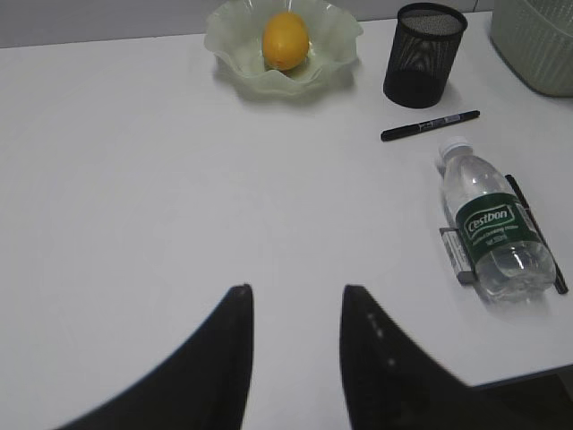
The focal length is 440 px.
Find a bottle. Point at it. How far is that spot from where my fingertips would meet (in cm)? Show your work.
Where the fingertips would meet: pixel (296, 330), depth ~ 12.0 cm
Bottle: pixel (514, 264), depth ~ 35.7 cm
Forward = object depth - fingertip depth = 35.7 - 12.0 = 23.7 cm
Right of the fingertips ~ 18.0 cm
Down from the fingertips ~ 1.7 cm
Total distance = sqrt(forward**2 + right**2 + down**2) = sqrt(23.7**2 + 18.0**2 + 1.7**2) = 29.8 cm
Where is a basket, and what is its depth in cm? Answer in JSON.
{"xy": [532, 30], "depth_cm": 57.4}
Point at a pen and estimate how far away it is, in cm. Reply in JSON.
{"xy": [408, 130], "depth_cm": 52.6}
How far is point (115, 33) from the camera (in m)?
0.65
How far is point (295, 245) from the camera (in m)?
0.42
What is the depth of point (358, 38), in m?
0.68
